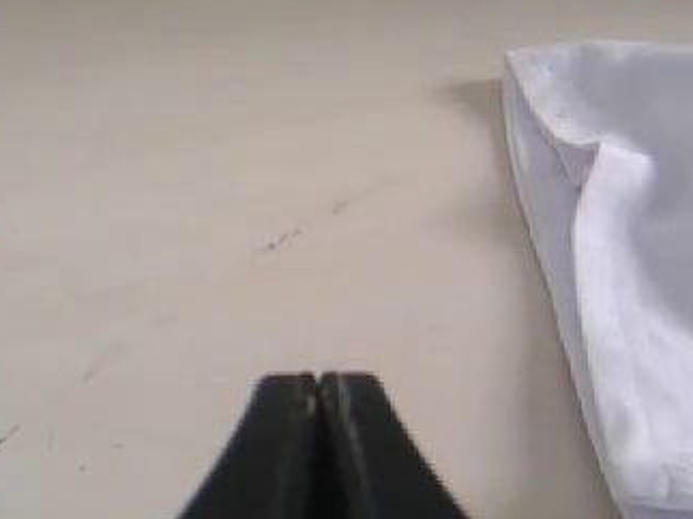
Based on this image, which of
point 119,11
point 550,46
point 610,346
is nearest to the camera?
point 610,346

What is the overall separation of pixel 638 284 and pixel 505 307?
42mm

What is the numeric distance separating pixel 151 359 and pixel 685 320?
16.5cm

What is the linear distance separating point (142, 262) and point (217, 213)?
0.109 ft

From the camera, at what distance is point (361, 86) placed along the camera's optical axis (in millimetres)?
428

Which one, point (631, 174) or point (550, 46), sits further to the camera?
point (550, 46)

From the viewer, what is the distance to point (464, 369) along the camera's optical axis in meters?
0.321

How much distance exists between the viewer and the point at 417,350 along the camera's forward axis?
0.328 m

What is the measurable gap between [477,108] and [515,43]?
47mm

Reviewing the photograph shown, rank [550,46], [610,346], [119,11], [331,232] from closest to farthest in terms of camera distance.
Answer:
1. [610,346]
2. [331,232]
3. [550,46]
4. [119,11]

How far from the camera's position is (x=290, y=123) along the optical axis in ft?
1.365

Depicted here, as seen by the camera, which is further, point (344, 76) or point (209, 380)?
point (344, 76)

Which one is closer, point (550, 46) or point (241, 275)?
point (241, 275)

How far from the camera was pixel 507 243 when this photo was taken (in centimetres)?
35.6

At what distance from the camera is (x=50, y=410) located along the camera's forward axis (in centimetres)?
33.0

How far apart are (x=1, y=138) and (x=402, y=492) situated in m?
0.379

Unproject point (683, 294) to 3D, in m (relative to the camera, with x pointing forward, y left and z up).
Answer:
(0.331, -0.103, -0.010)

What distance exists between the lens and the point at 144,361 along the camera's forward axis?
0.339 m

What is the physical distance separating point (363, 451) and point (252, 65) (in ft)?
1.206

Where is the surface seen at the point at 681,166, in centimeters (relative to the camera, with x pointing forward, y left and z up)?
(37.1, -11.6, 3.3)

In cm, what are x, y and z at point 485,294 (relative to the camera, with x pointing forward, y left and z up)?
(34.1, -4.4, -1.1)

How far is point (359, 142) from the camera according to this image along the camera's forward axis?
402mm

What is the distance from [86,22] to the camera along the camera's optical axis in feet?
1.611
